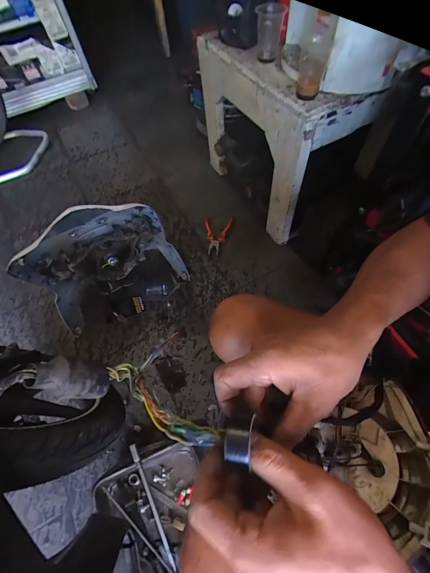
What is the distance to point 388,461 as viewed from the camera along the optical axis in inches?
10.86

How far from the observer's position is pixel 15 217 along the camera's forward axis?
106.9 cm

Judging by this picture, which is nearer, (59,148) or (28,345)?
(28,345)

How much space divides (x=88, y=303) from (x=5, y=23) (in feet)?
4.035

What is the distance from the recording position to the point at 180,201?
3.288 ft

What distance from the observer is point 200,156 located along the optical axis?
41.20 inches

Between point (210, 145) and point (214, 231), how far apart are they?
33.3 centimetres

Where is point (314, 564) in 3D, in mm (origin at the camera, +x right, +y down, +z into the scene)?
(53, 148, 149)

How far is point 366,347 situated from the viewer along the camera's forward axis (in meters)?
0.228

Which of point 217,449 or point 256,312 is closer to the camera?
point 217,449

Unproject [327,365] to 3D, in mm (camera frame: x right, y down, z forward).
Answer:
(88, 62, 219)

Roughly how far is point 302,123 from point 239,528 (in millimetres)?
645

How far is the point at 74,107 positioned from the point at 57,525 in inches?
64.82

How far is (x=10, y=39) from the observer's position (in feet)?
3.830

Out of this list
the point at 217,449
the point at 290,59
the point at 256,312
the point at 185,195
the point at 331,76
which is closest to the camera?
the point at 217,449

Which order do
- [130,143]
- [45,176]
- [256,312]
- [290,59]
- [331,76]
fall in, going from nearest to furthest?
[256,312] → [331,76] → [290,59] → [45,176] → [130,143]

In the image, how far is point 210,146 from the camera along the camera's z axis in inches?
41.29

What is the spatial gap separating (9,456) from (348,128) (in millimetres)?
849

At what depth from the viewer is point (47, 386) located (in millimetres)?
275

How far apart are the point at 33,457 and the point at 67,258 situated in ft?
1.739

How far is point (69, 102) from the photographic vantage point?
137.4 cm

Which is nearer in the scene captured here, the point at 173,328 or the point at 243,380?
the point at 243,380

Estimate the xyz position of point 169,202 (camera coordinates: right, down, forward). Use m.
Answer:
(-0.167, -0.310, 1.033)
